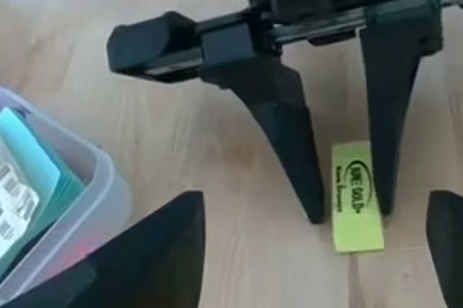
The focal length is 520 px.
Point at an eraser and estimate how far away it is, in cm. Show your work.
Position in the image: (357, 200)
Opposite edges: (331, 199), (374, 195)
Span in pixels = √((374 - 331)² + (199 - 195)²) = 43 px
True span ≈ 1.8 cm
Distance from the camera = focal length × true span / span in pixels = 520 × 1.8 / 43 = 21.8 cm
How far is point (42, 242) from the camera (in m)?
0.23
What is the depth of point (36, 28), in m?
0.40
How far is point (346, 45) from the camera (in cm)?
28.1
